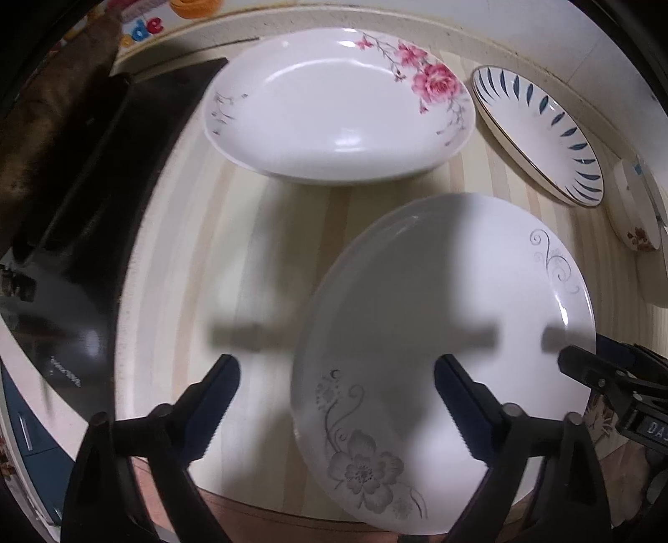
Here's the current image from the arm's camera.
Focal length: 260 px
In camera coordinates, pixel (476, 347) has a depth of 152mm.
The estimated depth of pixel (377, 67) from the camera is 193mm.
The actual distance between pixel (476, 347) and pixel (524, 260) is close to 73mm.
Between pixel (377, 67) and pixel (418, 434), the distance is 323mm.
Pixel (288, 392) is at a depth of 147mm.
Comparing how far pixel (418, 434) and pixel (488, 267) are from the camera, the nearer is pixel (418, 434).
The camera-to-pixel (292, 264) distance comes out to 160mm.
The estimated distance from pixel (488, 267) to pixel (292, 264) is 133mm.
